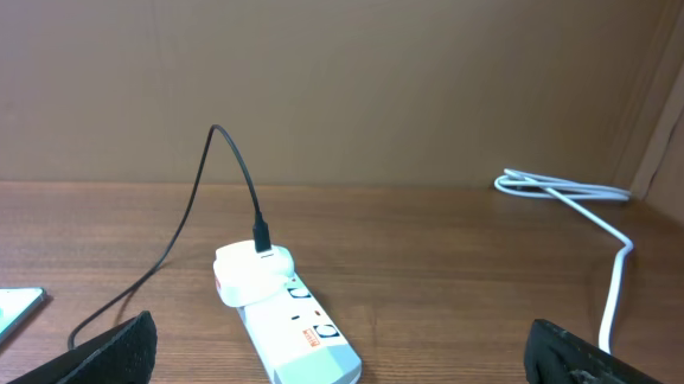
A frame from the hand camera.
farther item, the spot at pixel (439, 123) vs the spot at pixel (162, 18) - The spot at pixel (439, 123)
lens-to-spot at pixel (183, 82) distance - 57.4 cm
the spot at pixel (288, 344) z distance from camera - 29.9 cm
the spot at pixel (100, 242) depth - 46.4 cm
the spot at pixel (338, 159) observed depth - 63.9 cm
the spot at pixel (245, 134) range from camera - 61.3 cm
